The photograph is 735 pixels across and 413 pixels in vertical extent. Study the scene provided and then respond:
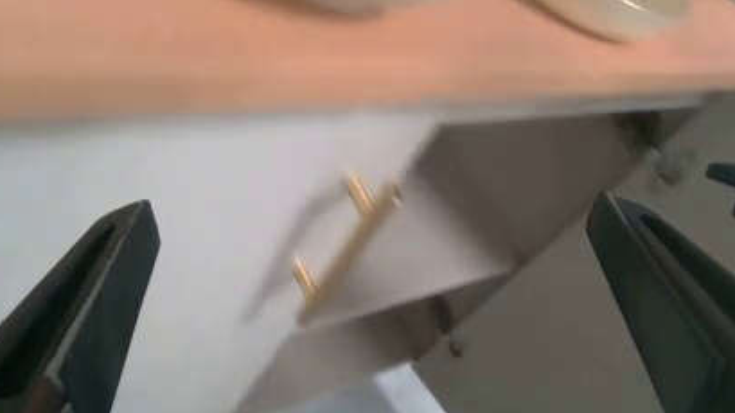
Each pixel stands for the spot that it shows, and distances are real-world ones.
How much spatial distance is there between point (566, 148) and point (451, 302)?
0.290 metres

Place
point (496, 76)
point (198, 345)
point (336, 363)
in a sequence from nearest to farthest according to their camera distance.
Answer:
1. point (496, 76)
2. point (198, 345)
3. point (336, 363)

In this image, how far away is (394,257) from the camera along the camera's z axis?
682 mm

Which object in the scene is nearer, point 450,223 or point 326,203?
point 326,203

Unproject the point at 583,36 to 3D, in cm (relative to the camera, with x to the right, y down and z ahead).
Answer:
(12.1, -9.5, 34.3)

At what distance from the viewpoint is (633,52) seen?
14.18 inches

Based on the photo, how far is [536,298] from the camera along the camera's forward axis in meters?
0.754

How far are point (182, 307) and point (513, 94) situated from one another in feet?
0.742

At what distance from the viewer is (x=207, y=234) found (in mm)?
298

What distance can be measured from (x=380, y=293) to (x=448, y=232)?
0.512ft

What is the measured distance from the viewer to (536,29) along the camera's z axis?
12.58 inches

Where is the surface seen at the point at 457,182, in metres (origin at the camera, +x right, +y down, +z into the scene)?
(0.123, -0.032, 0.820)

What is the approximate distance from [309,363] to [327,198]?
22.03 inches

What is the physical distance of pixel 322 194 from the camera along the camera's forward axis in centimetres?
33.4

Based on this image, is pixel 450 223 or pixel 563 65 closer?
pixel 563 65

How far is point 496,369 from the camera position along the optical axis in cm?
82.4

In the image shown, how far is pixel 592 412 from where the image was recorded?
2.407 feet

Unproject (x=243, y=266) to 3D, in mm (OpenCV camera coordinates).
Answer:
(-76, 37, 354)

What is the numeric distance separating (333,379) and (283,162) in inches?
24.83

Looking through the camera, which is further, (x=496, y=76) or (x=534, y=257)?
(x=534, y=257)

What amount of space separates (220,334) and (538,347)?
48.5cm

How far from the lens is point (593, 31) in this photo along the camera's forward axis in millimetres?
342

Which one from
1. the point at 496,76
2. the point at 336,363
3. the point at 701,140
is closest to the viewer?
the point at 496,76
